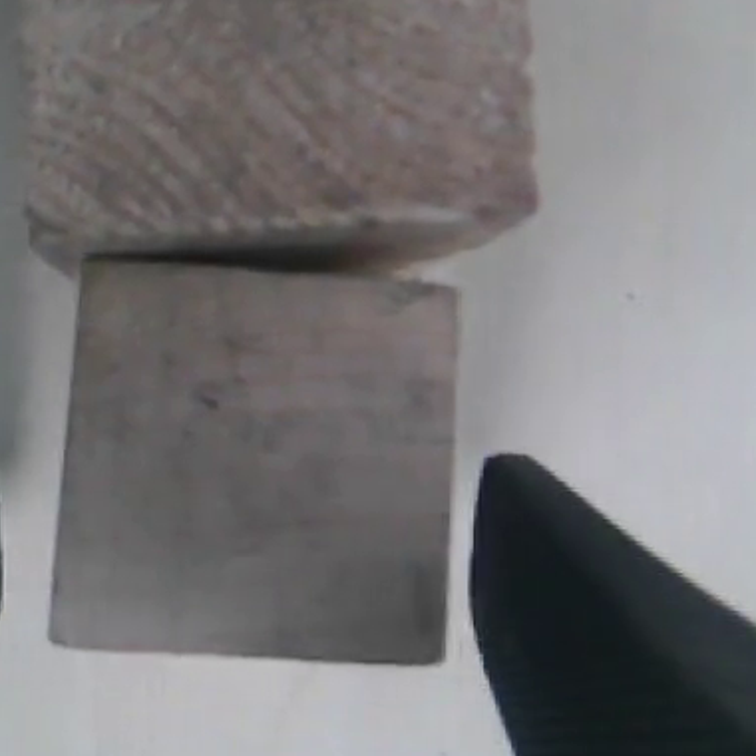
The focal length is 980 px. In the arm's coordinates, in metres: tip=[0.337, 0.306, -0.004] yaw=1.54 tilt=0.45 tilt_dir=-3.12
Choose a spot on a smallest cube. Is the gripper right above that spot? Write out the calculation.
Smallest cube: at (253, 462)
Spot straight below the gripper: (230, 517)
Gap right in the image ≈ 0.003 m
Gap up in the image ≈ 0.010 m
Image right, in the arm's axes = (cos(yaw), sin(yaw)) = (cos(1.54), sin(1.54)) = (0.031, 1.000)
Image up, in the arm's axes = (-sin(yaw), cos(yaw)) = (-1.000, 0.031)
Move = gap right × image right + gap up × image up = 0.003 × (0.031, 1.000) + 0.010 × (-1.000, 0.031) = (-0.010, 0.003) m
New position = tip + move = (0.337, 0.306) + (-0.010, 0.003) = (0.327, 0.309) m
Distance to move = √((-0.010)² + 0.003²) = 0.010 m
Lined up (within 0.02 m)? 0.010 < 0.02, so yes
